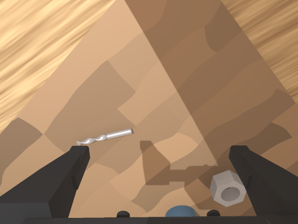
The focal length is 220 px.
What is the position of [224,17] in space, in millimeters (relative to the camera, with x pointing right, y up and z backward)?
(71, 88, -209)

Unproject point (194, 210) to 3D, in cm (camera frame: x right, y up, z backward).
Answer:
(6.4, -14.0, -31.2)

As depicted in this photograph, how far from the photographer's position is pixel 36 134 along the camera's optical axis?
0.260m

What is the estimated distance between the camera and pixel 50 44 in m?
0.220

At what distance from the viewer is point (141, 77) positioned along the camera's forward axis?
23.3cm

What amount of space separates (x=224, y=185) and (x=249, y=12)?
0.633ft

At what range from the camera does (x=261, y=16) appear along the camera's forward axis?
0.211 m

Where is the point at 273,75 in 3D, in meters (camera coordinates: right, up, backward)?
(0.132, 0.039, -0.233)

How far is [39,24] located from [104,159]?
161 millimetres

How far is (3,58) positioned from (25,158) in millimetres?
120

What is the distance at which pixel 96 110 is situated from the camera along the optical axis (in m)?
0.248

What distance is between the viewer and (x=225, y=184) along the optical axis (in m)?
0.270

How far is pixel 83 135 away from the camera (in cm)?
26.2

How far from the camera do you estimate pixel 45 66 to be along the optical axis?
0.229 m

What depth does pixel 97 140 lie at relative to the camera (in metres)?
0.265
